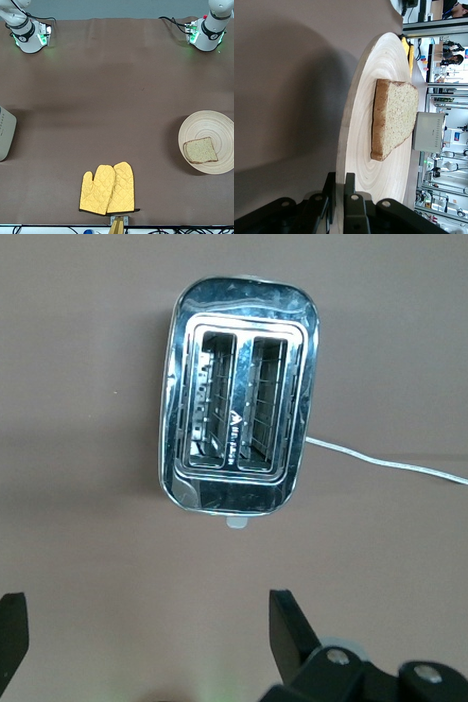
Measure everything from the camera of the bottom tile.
Prompt: Please, the length of the chrome-topped cream toaster at (x=238, y=394)?
(1) 24.8 centimeters
(2) 7.9 centimeters
(3) 43.7 centimeters
(4) 14.0 centimeters
Response: (1)

Prompt: Along the viewing direction, how far away is the chrome-topped cream toaster at (x=238, y=394)?
(1) 9.0 centimeters
(2) 42.3 centimeters
(3) 19.5 centimeters
(4) 4.1 centimeters
Response: (2)

Prompt: Grasp planning: width of the chrome-topped cream toaster at (x=238, y=394)?
(1) 43.2 centimeters
(2) 15.6 centimeters
(3) 21.9 centimeters
(4) 30.7 centimeters
Response: (2)

